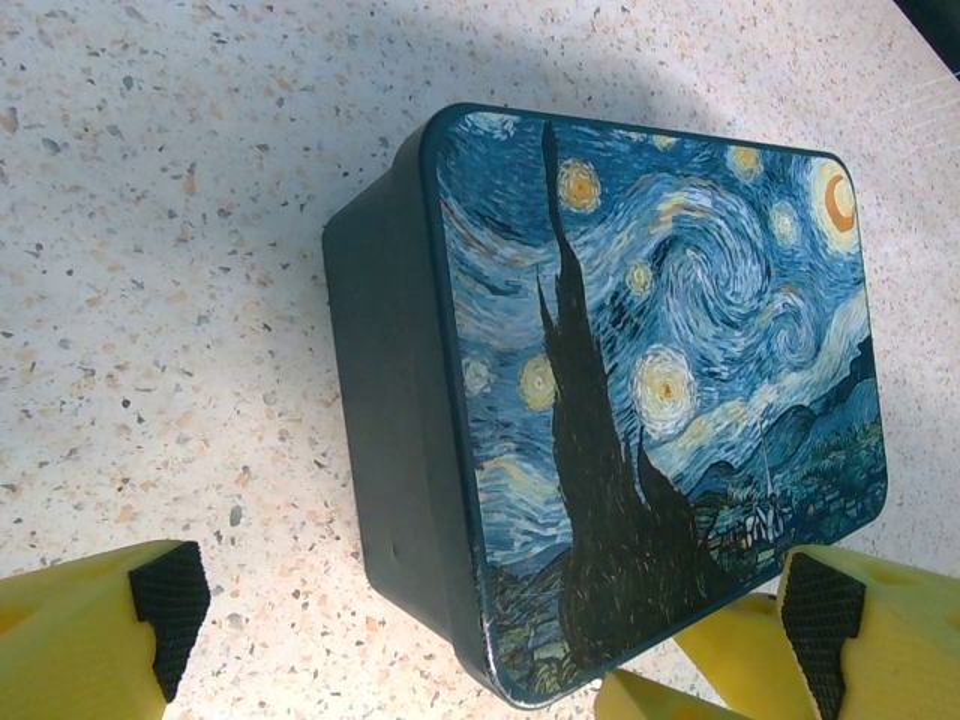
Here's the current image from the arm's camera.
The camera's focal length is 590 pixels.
Could a parallel gripper set to 30 cm close around the dark blue swirl-painted box? Return a boolean. Answer: true
How far off is the dark blue swirl-painted box from whoever took this picture in centimeters? Just the number. Answer: 13.8
